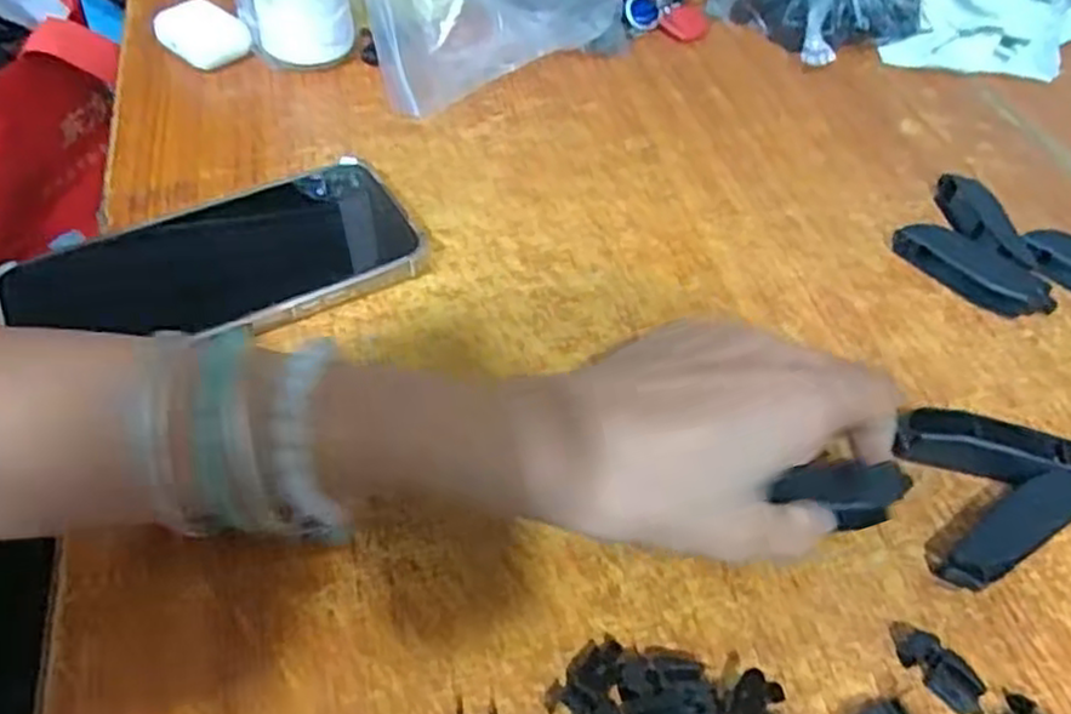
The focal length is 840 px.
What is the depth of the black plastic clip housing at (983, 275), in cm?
38.9
